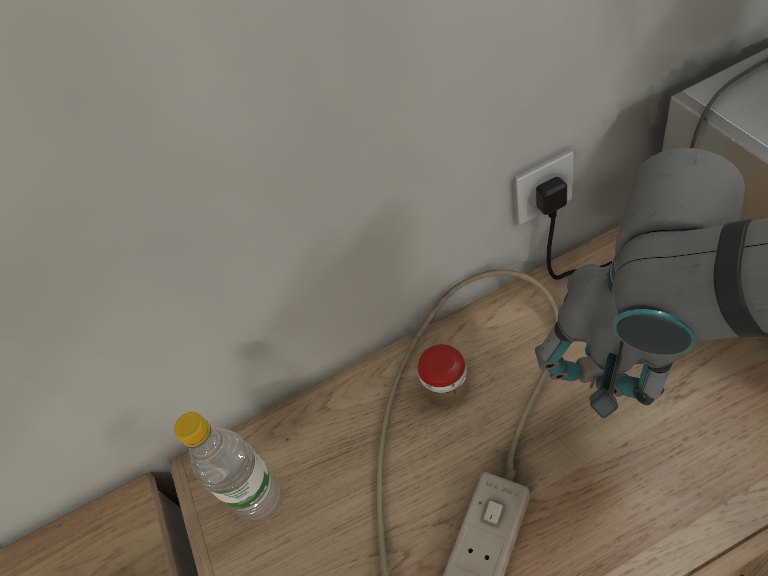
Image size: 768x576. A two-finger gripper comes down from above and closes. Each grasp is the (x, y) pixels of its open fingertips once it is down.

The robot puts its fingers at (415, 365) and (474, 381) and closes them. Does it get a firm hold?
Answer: Yes

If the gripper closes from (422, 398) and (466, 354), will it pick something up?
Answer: Yes

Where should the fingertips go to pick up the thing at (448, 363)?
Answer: [[412, 382], [474, 367]]

